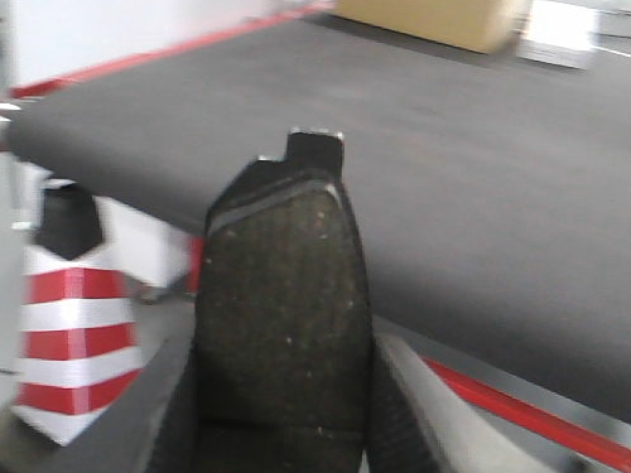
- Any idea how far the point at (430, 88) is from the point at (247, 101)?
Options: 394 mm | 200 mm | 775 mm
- 394 mm
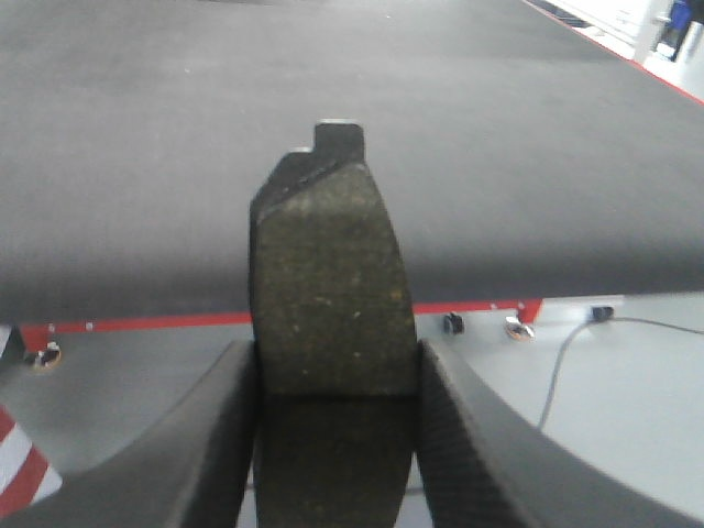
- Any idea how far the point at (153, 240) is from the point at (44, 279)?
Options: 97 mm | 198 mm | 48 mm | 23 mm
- 97 mm
